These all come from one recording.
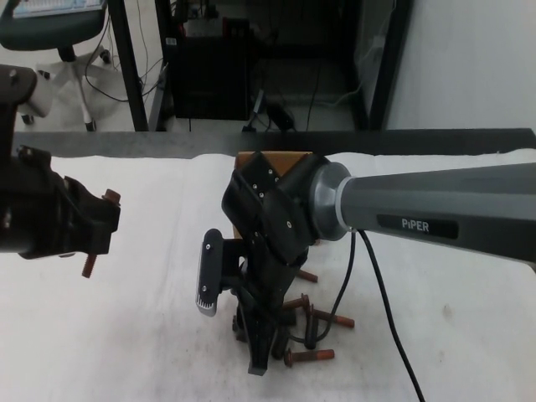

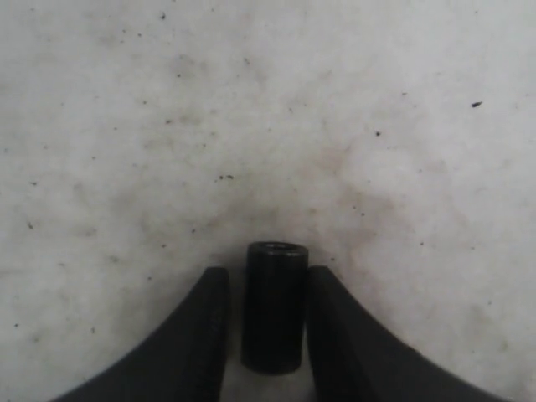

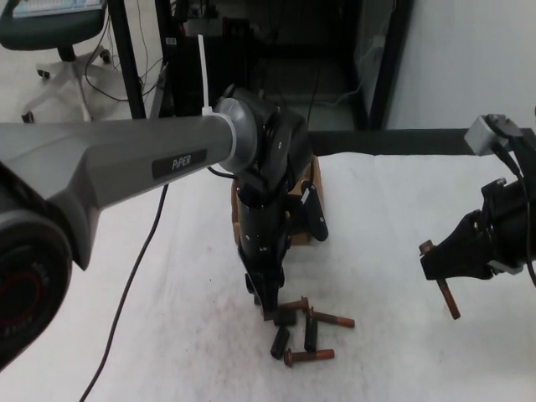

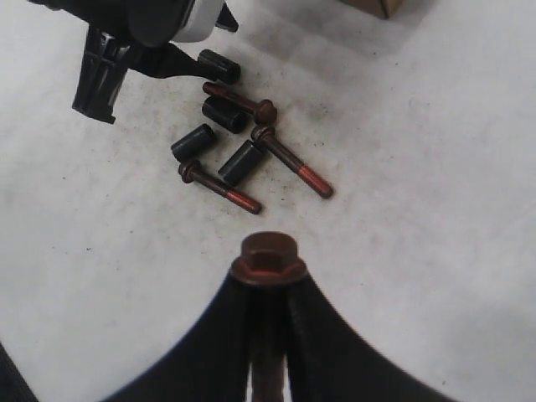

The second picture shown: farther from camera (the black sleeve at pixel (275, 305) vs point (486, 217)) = point (486, 217)
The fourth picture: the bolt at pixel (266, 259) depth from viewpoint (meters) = 0.103
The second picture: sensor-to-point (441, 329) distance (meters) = 0.134
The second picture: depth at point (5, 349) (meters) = 0.117
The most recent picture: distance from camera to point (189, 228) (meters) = 0.322
